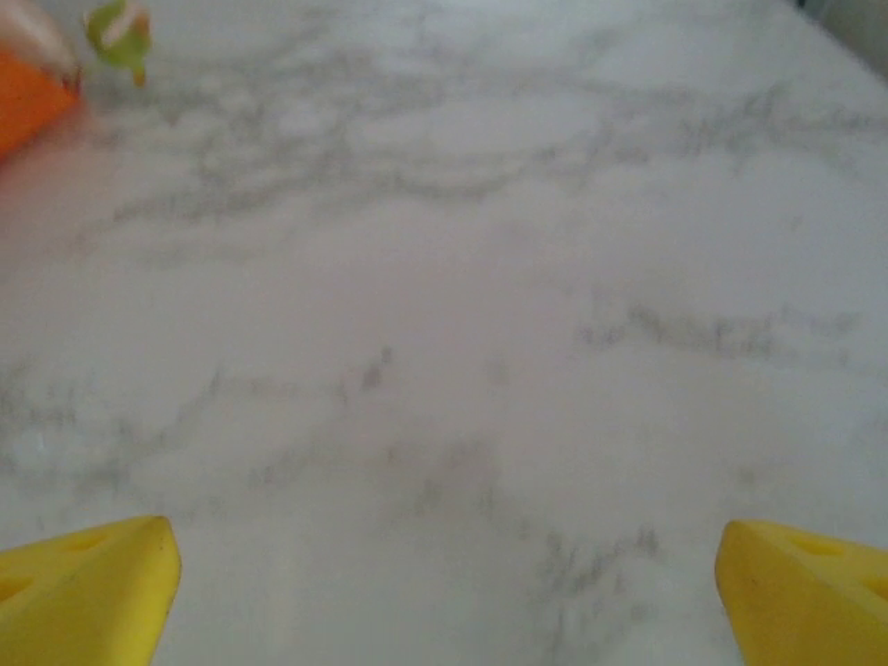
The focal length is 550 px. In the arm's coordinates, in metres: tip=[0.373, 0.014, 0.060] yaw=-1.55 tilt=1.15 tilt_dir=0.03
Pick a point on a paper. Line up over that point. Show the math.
Paper: at (28, 90)
Going straight down, the gripper lands at: (449, 620)
Error right in the image ≈ -0.182 m
Error up in the image ≈ 0.198 m
Image right, in the arm's axes = (cos(yaw), sin(yaw)) = (cos(-1.55), sin(-1.55)) = (0.021, -1.000)
Image up, in the arm's axes = (-sin(yaw), cos(yaw)) = (1.000, 0.021)
Move = error right · image right + error up · image up = -0.182 · (0.021, -1.000) + 0.198 · (1.000, 0.021) = (0.194, 0.186) m
Target = tip + move = (0.373, 0.014) + (0.194, 0.186) = (0.567, 0.200) m
Length of the move = √(0.194² + 0.186²) = 0.269 m
Lined up before the move (within 0.02 m)? 0.269 ≥ 0.02, so no
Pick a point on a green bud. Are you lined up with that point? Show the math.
Green bud: at (117, 35)
Going straight down, the gripper lands at: (449, 620)
Error right in the image ≈ -0.158 m
Error up in the image ≈ 0.241 m
Image right, in the arm's axes = (cos(yaw), sin(yaw)) = (cos(-1.55), sin(-1.55)) = (0.021, -1.000)
Image up, in the arm's axes = (-sin(yaw), cos(yaw)) = (1.000, 0.021)
Move = error right · image right + error up · image up = -0.158 · (0.021, -1.000) + 0.241 · (1.000, 0.021) = (0.238, 0.163) m
Target = tip + move = (0.373, 0.014) + (0.238, 0.163) = (0.611, 0.177) m
Length of the move = √(0.238² + 0.163²) = 0.288 m
Lined up (within 0.02 m)? 0.288 ≥ 0.02, so no
